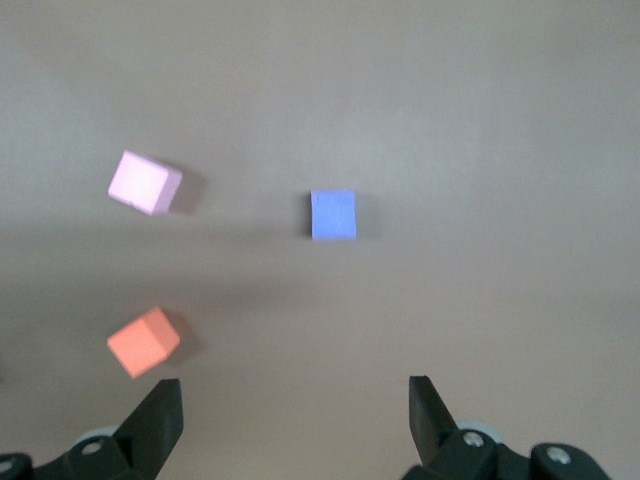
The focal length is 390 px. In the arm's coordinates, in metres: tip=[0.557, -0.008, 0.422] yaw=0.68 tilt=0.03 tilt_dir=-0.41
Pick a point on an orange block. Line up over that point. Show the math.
Orange block: at (147, 340)
Spot straight below the gripper: (308, 242)
Gap right in the picture ≈ -0.225 m
Gap up in the picture ≈ -0.124 m
Picture right, in the arm's axes = (cos(yaw), sin(yaw)) = (cos(0.68), sin(0.68)) = (0.778, 0.629)
Picture up, in the arm's axes = (-sin(yaw), cos(yaw)) = (-0.629, 0.778)
Move = gap right * picture right + gap up * picture up = -0.225 * (0.778, 0.629) + (-0.124) * (-0.629, 0.778) = (-0.097, -0.238) m
New position = tip + move = (0.557, -0.008) + (-0.097, -0.238) = (0.460, -0.246) m
Length of the move = sqrt((-0.097)^2 + (-0.238)^2) = 0.257 m
Lined up before moving (within 0.02 m)? 0.257 >= 0.02, so no
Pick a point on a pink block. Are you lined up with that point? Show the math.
Pink block: at (145, 184)
Spot straight below the gripper: (308, 242)
Gap right in the picture ≈ -0.209 m
Gap up in the picture ≈ 0.088 m
Picture right, in the arm's axes = (cos(yaw), sin(yaw)) = (cos(0.68), sin(0.68)) = (0.778, 0.629)
Picture up, in the arm's axes = (-sin(yaw), cos(yaw)) = (-0.629, 0.778)
Move = gap right * picture right + gap up * picture up = -0.209 * (0.778, 0.629) + 0.088 * (-0.629, 0.778) = (-0.218, -0.063) m
New position = tip + move = (0.557, -0.008) + (-0.218, -0.063) = (0.339, -0.071) m
Length of the move = sqrt((-0.218)^2 + (-0.063)^2) = 0.227 m
Lined up (within 0.02 m)? 0.227 >= 0.02, so no
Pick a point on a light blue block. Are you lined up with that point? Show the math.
Light blue block: at (332, 205)
Spot straight below the gripper: (308, 242)
Gap right in the picture ≈ 0.033 m
Gap up in the picture ≈ 0.057 m
Picture right, in the arm's axes = (cos(yaw), sin(yaw)) = (cos(0.68), sin(0.68)) = (0.778, 0.629)
Picture up, in the arm's axes = (-sin(yaw), cos(yaw)) = (-0.629, 0.778)
Move = gap right * picture right + gap up * picture up = 0.033 * (0.778, 0.629) + 0.057 * (-0.629, 0.778) = (-0.010, 0.065) m
New position = tip + move = (0.557, -0.008) + (-0.010, 0.065) = (0.547, 0.057) m
Length of the move = sqrt((-0.010)^2 + 0.065^2) = 0.066 m
Lined up (within 0.02 m)? 0.066 >= 0.02, so no
